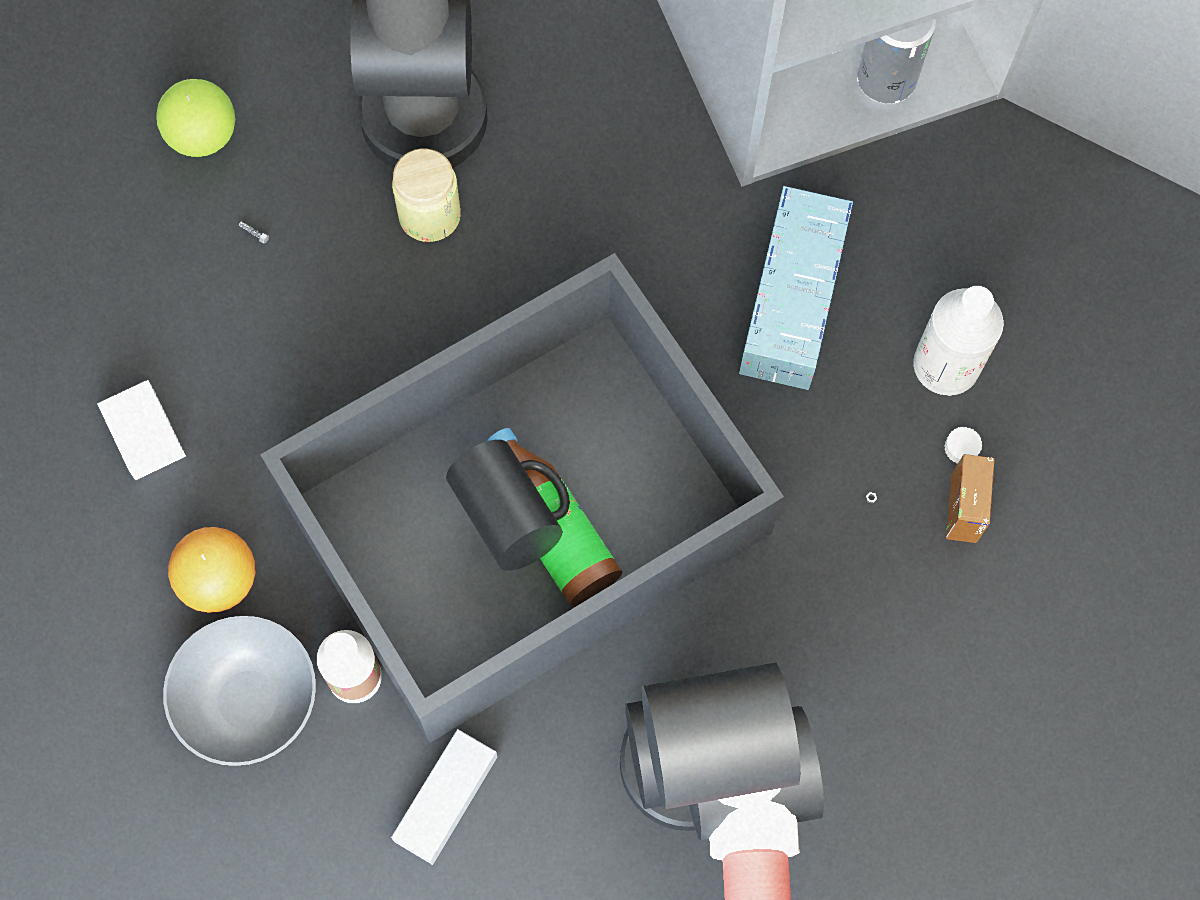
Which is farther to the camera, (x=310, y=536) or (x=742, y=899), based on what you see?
(x=310, y=536)

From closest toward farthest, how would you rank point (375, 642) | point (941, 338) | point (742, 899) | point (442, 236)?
point (742, 899), point (375, 642), point (941, 338), point (442, 236)

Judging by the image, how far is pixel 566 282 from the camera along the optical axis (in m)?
1.855

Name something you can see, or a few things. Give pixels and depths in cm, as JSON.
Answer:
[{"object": "bottle", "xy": [349, 666], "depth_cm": 174.4}, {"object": "box", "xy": [796, 288], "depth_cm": 191.8}]

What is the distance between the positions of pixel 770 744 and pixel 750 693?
42 millimetres

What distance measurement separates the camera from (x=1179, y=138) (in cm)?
195.9

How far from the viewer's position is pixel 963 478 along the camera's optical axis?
1847mm

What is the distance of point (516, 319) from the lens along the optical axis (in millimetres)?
1841

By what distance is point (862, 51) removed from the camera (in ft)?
6.790

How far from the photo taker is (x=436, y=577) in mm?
1874

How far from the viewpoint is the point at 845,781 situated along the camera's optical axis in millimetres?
1814

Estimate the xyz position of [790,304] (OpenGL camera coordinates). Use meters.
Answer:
(0.194, 0.148, -1.912)

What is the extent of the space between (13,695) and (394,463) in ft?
1.426

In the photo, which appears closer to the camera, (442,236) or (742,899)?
(742,899)

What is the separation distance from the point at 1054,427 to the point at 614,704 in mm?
539

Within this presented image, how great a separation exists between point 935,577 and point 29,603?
0.902 metres

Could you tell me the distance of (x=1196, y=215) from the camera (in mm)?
2020

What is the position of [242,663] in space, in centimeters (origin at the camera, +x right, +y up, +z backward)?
(-35.0, -20.9, -184.1)
